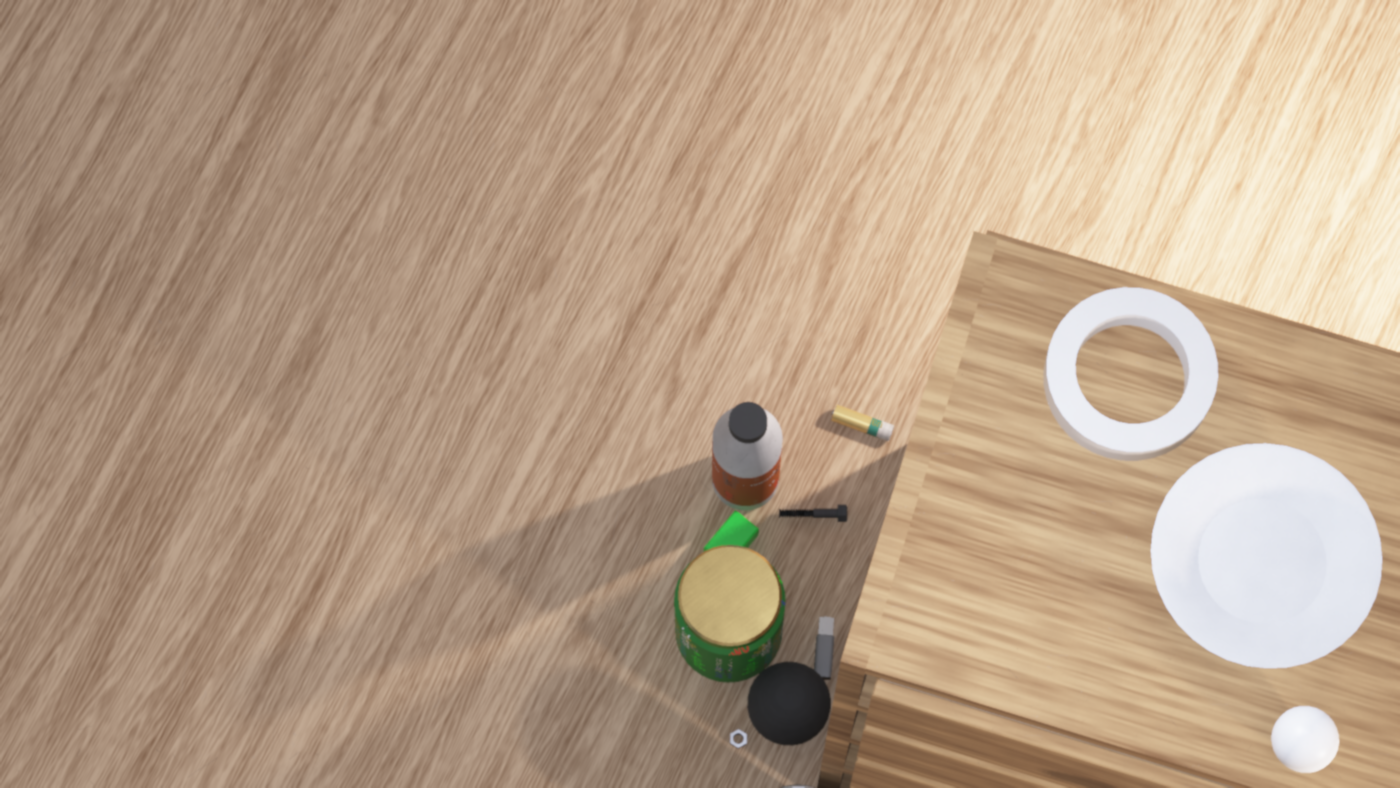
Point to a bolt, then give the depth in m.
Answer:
(817, 513), 2.876 m

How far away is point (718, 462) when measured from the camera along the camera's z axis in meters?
2.79

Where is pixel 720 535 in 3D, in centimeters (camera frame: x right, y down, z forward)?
(1.7, 11.4, 285.6)

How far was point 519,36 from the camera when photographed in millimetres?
3001

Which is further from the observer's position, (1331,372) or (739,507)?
(739,507)

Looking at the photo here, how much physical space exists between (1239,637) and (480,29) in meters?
0.99

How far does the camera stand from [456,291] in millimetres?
2939

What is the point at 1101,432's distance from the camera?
234.0cm

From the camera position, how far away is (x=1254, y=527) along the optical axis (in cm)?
234.3

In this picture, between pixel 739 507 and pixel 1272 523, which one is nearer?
pixel 1272 523

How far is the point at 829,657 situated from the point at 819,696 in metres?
0.06

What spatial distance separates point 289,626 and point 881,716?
653 mm

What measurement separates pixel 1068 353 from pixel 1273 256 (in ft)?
2.10

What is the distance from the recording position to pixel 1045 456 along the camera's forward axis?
7.745 ft

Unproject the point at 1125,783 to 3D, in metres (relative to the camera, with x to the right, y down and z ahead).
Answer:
(0.283, 0.259, 2.352)

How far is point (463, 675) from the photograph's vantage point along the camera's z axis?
9.350ft

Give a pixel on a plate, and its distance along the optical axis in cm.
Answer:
(1266, 555), 233.8 cm

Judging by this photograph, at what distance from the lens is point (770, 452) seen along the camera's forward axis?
276.3cm
